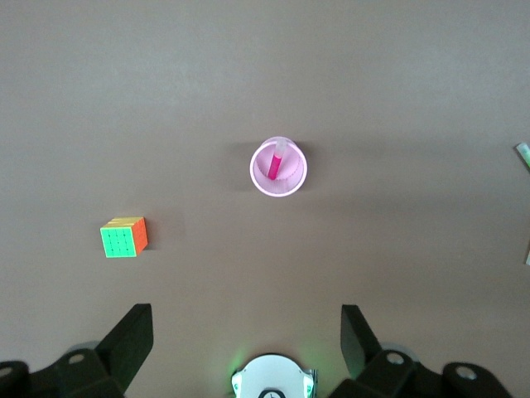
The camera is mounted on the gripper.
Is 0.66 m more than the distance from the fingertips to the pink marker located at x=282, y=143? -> yes
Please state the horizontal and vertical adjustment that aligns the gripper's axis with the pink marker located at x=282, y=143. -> 0.033 m to the right and 0.124 m up
